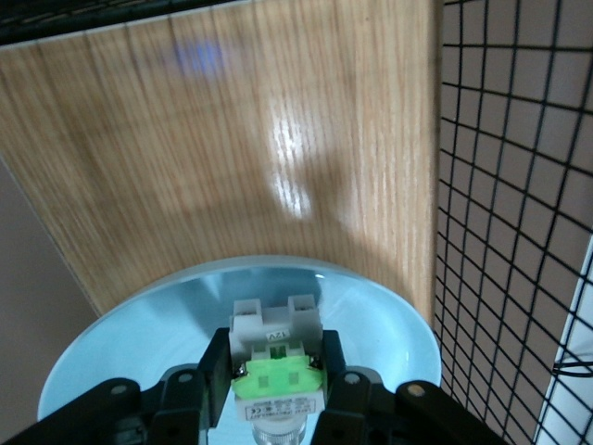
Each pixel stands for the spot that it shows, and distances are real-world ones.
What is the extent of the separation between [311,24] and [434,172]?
0.247ft

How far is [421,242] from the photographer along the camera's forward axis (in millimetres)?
164

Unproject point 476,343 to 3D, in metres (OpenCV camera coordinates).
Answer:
(0.079, 0.052, 0.159)

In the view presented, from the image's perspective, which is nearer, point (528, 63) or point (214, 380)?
point (528, 63)

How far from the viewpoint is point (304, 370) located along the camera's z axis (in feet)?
0.458

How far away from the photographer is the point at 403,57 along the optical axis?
12.6 centimetres

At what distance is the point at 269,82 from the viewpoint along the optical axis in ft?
0.402

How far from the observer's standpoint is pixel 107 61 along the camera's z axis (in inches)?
4.38

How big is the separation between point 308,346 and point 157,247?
72 mm

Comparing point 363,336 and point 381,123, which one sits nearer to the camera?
point 381,123

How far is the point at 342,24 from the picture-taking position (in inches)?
4.67

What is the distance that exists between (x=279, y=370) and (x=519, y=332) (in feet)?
0.294

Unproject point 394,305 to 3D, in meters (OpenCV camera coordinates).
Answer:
(0.042, 0.035, 0.159)

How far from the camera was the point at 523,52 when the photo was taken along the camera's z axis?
0.322 ft

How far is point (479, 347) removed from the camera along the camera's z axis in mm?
157

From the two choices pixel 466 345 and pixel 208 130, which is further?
pixel 466 345

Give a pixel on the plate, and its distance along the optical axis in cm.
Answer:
[140, 344], 15.3 cm

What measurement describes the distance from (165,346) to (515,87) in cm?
16.4
